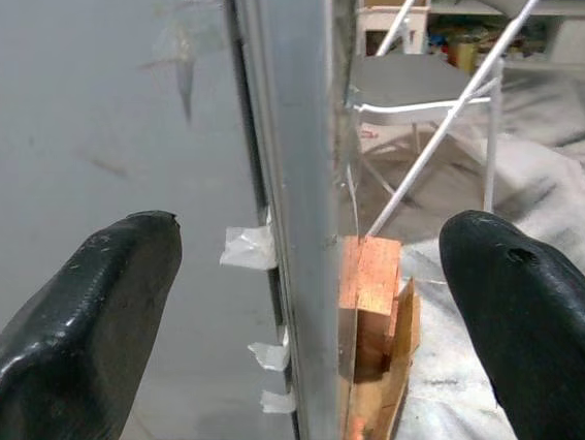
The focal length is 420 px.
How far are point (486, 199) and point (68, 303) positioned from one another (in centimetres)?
125.6

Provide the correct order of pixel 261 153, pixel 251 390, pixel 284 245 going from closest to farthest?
pixel 261 153
pixel 284 245
pixel 251 390

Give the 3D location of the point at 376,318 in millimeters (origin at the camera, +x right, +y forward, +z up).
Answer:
(153, 776, -181)

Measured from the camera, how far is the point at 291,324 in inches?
12.38

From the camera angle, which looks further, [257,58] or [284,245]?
[284,245]

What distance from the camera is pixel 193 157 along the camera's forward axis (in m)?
0.22

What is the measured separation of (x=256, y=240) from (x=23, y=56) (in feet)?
0.50

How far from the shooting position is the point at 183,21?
0.562 ft

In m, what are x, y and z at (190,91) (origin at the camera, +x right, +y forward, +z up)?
(-0.048, 0.193, 0.060)

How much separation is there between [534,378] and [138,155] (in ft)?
0.68

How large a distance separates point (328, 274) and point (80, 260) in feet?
0.70

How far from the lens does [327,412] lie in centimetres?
39.8

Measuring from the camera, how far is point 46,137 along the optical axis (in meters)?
0.23

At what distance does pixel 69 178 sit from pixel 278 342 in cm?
19.1

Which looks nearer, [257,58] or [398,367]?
[257,58]

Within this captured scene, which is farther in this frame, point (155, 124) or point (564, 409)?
point (155, 124)

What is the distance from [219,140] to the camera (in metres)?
0.21

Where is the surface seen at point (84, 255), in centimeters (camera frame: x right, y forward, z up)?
(-3.6, 7.1, -0.6)

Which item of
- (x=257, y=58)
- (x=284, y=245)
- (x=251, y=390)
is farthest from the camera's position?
(x=251, y=390)

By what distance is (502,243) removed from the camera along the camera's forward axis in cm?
7.9

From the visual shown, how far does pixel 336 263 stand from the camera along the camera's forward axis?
0.917 ft

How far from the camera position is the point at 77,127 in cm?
21.8

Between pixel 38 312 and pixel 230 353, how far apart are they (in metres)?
0.31
